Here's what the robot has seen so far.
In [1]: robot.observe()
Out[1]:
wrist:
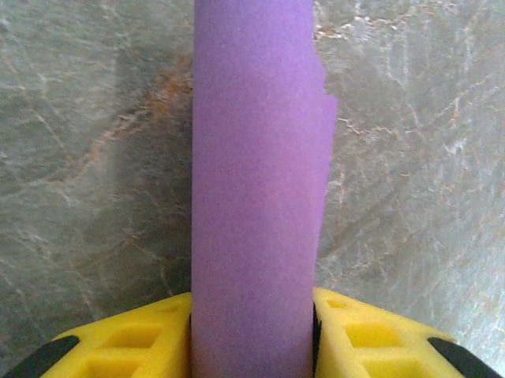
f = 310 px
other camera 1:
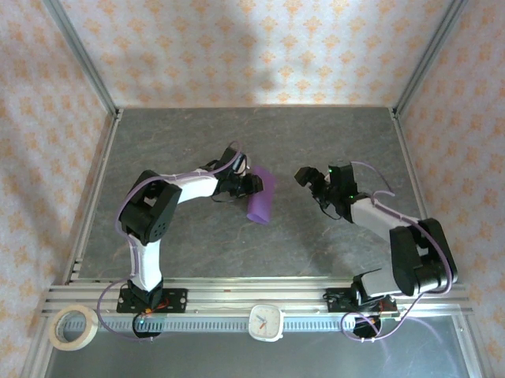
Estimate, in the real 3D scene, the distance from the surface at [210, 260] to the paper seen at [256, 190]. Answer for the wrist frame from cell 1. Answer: About 0.018 m
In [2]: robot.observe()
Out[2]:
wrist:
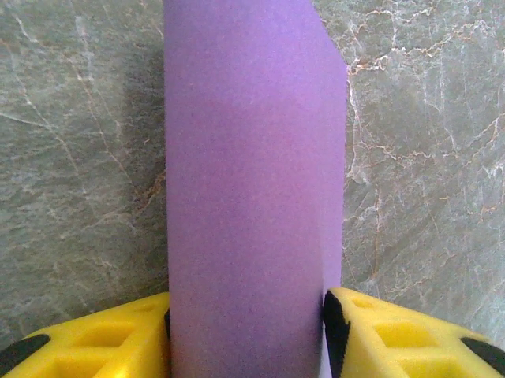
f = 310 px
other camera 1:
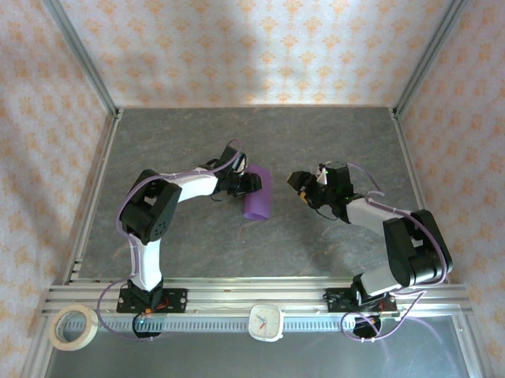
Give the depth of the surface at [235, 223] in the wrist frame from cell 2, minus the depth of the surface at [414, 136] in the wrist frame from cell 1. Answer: -0.110 m
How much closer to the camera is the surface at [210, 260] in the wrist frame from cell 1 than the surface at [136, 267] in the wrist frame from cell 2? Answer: 0.022 m
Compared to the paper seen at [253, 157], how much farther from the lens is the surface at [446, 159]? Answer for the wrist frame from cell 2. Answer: About 0.107 m
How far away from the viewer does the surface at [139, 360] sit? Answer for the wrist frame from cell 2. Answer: About 0.064 m
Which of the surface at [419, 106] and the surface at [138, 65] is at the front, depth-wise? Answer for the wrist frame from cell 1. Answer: The surface at [138, 65]
